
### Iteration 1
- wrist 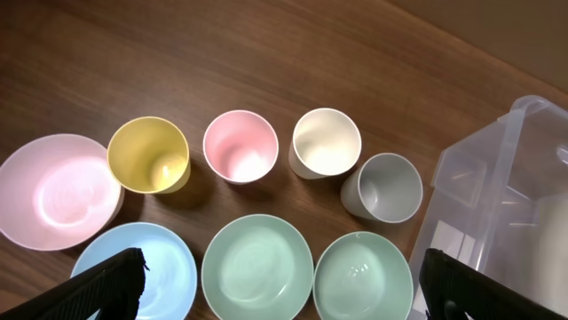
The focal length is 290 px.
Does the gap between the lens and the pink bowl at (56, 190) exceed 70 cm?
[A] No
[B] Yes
[A] No
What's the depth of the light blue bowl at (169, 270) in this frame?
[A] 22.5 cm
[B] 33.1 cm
[B] 33.1 cm
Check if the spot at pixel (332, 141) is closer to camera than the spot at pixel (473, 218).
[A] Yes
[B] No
[B] No

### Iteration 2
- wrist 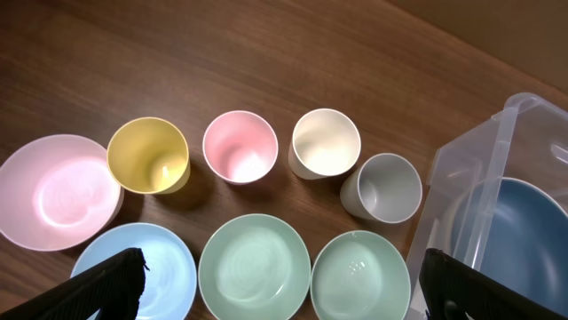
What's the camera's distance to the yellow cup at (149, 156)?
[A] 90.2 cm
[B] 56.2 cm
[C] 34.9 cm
[C] 34.9 cm
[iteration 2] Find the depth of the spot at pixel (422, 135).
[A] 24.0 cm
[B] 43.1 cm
[B] 43.1 cm
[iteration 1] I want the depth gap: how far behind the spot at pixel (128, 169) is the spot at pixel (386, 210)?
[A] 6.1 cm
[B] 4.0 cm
[A] 6.1 cm
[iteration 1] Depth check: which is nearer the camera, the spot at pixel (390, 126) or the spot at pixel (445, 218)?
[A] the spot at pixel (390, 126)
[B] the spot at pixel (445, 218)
[B] the spot at pixel (445, 218)
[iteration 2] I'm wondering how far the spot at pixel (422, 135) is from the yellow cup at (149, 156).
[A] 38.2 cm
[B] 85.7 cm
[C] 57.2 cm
[A] 38.2 cm
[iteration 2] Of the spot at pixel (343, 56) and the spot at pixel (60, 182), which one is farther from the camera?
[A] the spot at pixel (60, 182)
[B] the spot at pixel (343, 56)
[B] the spot at pixel (343, 56)
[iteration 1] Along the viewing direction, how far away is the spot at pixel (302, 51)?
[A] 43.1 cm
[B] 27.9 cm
[A] 43.1 cm
